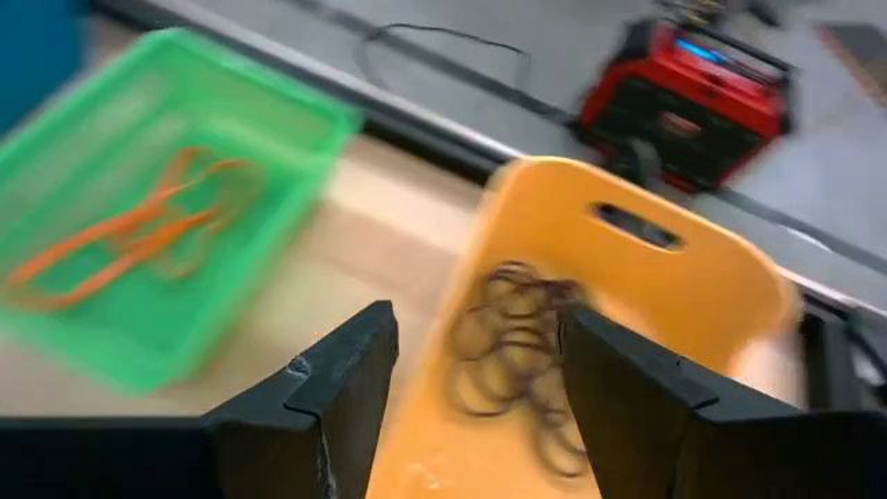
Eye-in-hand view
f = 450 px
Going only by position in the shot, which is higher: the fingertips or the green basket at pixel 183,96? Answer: the green basket at pixel 183,96
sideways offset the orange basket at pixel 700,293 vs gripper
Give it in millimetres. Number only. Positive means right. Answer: 119
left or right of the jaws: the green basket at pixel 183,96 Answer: left
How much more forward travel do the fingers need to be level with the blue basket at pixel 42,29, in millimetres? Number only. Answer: 163
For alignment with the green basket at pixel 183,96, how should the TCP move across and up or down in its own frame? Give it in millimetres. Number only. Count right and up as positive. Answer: [-152, 46]
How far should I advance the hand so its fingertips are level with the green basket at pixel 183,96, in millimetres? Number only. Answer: 163
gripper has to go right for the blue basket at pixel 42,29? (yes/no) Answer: no
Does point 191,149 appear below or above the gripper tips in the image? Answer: above
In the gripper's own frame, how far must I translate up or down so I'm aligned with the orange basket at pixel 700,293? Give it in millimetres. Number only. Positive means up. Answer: -45
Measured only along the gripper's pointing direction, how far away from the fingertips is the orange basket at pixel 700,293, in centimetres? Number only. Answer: 11
